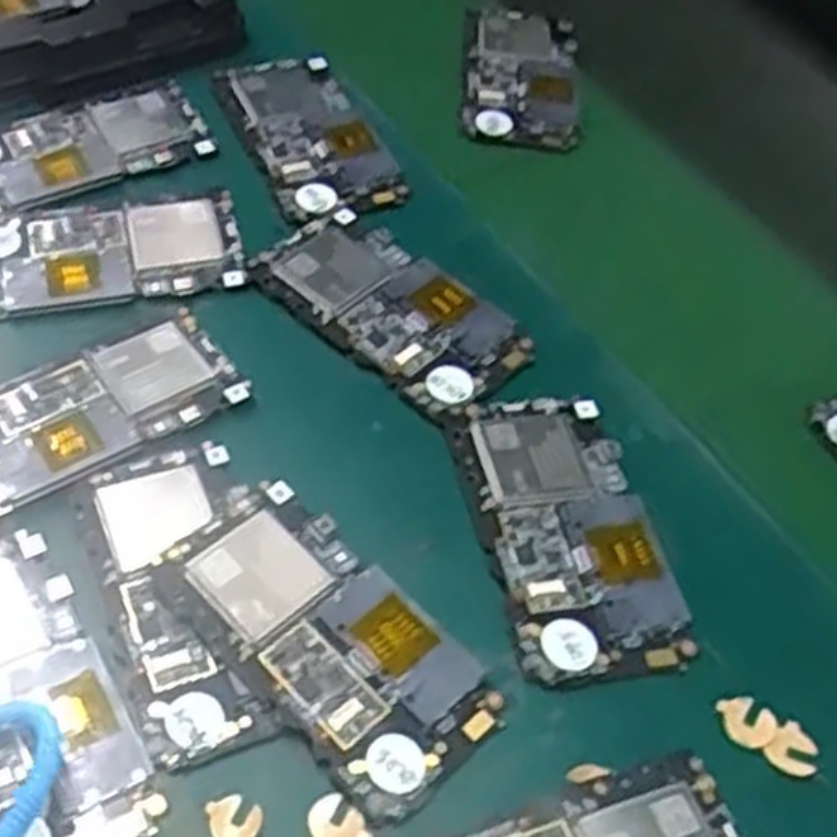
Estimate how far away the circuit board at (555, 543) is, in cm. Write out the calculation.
Endpoints: (523, 400), (617, 680)
Real size: about 11.6 cm
Size in the image = sqrt((617 - 523)^2 + (680 - 400)^2) = 295 px
Focal length: about 1140 px
Distance = focal length * real size / size in the image = 1140 * 11.6 / 295 = 44.8 cm
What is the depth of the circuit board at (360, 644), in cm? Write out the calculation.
Endpoints: (219, 535), (454, 769)
Real size: about 11.9 cm
Size in the image = sqrt((454 - 219)^2 + (769 - 535)^2) = 332 px
Distance = focal length * real size / size in the image = 1140 * 11.9 / 332 = 40.9 cm
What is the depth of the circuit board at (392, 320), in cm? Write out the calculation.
Endpoints: (292, 234), (498, 389)
Real size: about 11.7 cm
Size in the image = sqrt((498 - 292)^2 + (389 - 234)^2) = 258 px
Distance = focal length * real size / size in the image = 1140 * 11.7 / 258 = 51.7 cm
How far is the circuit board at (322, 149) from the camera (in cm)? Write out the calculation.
Endpoints: (272, 60), (360, 214)
Real size: about 9.3 cm
Size in the image = sqrt((360 - 272)^2 + (214 - 60)^2) = 177 px
Distance = focal length * real size / size in the image = 1140 * 9.3 / 177 = 59.9 cm
